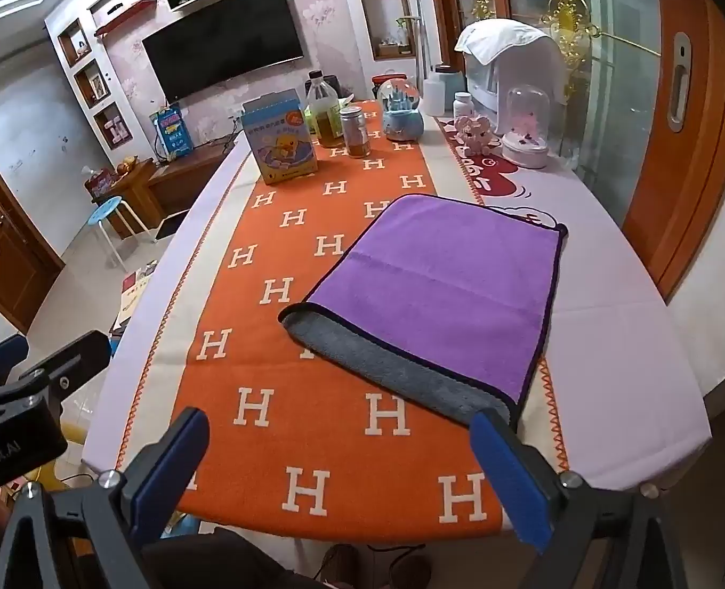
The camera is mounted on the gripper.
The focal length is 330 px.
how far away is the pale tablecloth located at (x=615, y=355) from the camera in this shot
about 12.1 in
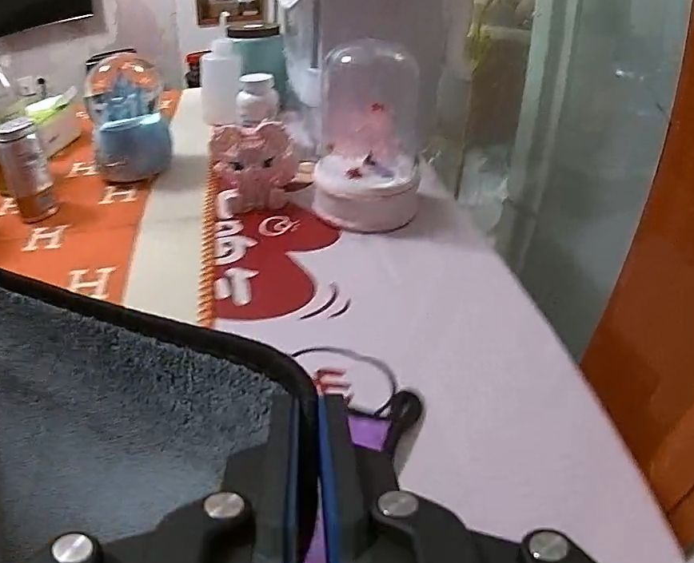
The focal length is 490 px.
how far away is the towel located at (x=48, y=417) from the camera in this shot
about 5.8 in
